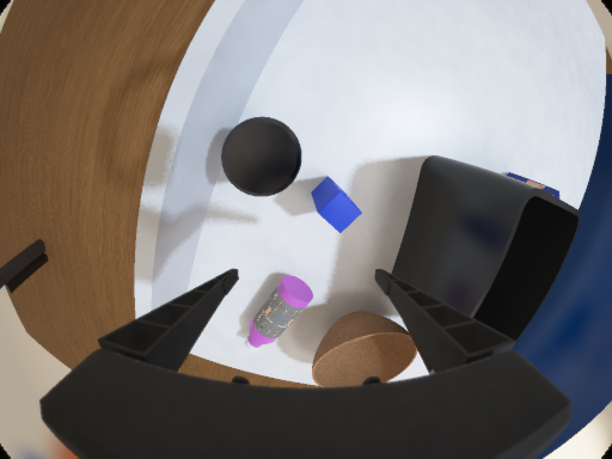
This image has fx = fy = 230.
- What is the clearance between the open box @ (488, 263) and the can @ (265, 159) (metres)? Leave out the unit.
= 0.181
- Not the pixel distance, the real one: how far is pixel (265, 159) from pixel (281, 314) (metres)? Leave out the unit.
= 0.238
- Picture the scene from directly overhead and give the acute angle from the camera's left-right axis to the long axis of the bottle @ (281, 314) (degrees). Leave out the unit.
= 57
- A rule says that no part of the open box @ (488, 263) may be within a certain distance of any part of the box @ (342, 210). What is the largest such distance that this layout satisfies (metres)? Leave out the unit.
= 0.109
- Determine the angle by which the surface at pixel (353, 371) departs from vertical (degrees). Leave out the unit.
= 25
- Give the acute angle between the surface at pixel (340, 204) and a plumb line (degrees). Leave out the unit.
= 90
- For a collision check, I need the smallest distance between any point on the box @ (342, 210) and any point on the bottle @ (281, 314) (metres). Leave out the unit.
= 0.121
